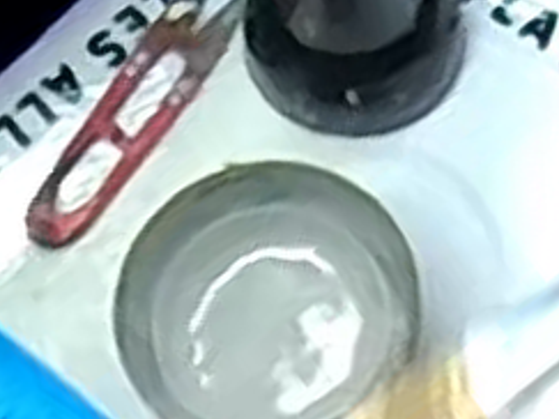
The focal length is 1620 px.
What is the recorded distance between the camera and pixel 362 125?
1.639 feet

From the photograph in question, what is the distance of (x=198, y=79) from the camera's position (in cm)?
52.2

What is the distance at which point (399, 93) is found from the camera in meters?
0.498

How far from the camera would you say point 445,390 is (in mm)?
257

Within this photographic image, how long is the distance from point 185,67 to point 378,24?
0.254 ft

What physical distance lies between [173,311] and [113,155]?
76mm

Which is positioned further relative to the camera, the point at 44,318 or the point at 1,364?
the point at 44,318

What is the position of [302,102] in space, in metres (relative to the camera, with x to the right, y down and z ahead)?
(0.007, -0.033, 0.502)

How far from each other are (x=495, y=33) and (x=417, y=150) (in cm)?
4.8

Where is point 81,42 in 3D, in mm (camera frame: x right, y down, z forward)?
(-63, -54, 532)

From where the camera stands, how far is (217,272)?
1.522 feet

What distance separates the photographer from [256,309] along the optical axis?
20.00 inches

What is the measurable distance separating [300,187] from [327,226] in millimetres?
14

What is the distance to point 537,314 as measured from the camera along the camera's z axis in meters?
0.250

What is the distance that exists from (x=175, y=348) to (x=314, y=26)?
10.0cm

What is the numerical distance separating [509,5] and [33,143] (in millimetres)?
159

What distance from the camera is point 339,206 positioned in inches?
17.97

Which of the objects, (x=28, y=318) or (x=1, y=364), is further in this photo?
(x=28, y=318)

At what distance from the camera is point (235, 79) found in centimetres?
51.9

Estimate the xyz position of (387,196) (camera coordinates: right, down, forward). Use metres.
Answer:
(0.034, -0.004, 0.512)
